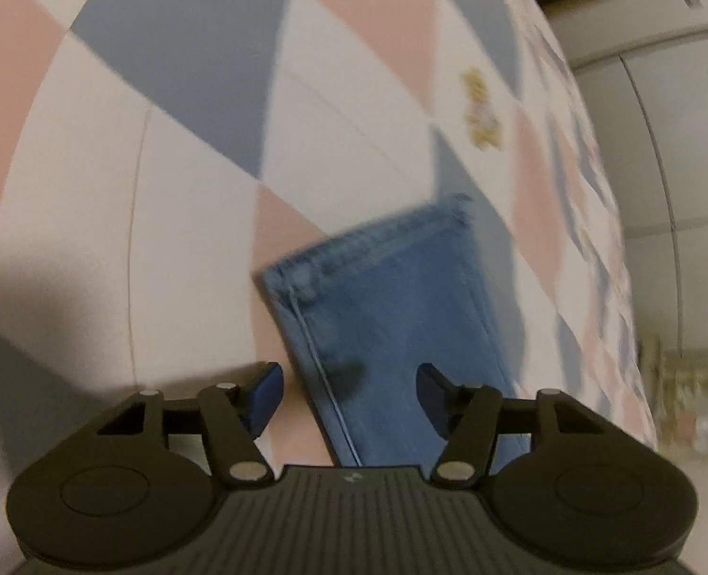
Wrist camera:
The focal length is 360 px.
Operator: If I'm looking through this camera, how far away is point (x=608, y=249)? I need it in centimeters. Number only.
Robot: 58.6
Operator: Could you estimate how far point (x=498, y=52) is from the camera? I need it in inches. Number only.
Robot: 11.6
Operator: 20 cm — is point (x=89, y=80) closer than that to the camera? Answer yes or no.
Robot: yes
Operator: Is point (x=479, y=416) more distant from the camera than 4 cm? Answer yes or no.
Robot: yes
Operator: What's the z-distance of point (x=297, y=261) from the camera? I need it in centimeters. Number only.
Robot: 15.5
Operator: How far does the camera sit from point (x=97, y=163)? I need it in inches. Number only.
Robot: 4.1
